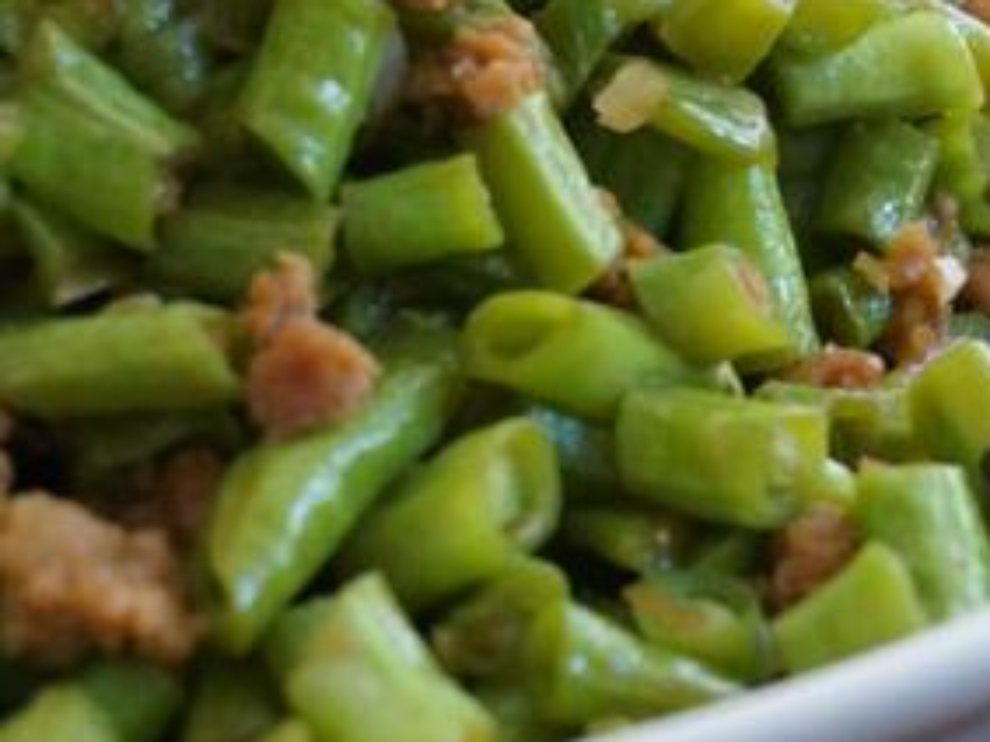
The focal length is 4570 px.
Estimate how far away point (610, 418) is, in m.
0.324
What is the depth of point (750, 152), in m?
0.342
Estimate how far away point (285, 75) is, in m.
0.323
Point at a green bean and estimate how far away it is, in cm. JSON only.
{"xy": [320, 488], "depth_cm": 30.9}
